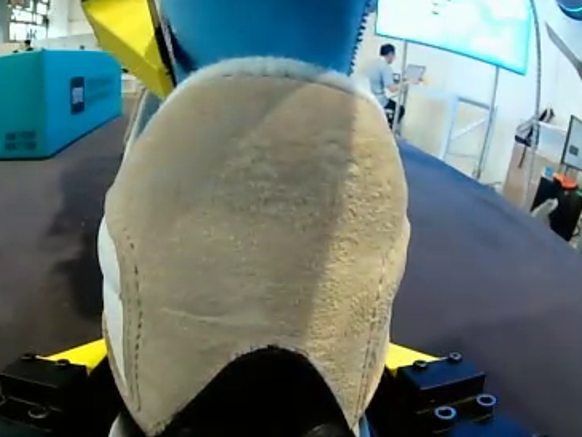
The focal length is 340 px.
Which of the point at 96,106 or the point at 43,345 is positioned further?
the point at 96,106

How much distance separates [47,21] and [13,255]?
23.746 feet

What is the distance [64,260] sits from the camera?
0.573 feet

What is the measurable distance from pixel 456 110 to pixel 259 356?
3726 millimetres

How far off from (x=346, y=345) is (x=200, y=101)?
0.054m

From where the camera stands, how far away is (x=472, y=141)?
10.146ft

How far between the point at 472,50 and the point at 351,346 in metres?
2.190

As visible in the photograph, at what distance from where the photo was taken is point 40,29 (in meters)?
4.386

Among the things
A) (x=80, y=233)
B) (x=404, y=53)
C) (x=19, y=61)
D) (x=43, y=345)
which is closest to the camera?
(x=43, y=345)

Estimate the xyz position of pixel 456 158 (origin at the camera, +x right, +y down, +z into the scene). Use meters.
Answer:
(1.796, -0.620, 3.275)

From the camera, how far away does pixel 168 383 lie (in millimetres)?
59

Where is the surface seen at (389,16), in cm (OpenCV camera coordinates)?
(62.8, -118.1, 169.3)

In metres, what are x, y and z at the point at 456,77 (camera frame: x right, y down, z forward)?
(1.828, -1.475, 3.089)

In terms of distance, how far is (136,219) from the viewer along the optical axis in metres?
0.057

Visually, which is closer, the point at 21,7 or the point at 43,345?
the point at 43,345

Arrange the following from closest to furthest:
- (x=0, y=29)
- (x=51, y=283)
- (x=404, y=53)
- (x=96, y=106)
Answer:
(x=51, y=283)
(x=96, y=106)
(x=404, y=53)
(x=0, y=29)

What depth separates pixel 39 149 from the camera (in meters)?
0.326

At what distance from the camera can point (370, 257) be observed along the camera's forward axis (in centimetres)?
6.4

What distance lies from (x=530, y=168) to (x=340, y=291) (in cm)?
316.1

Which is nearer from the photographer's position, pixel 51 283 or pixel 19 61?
pixel 51 283

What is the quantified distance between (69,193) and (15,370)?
0.250 meters

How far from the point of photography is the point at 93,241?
200 millimetres

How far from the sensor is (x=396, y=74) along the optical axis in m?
3.627
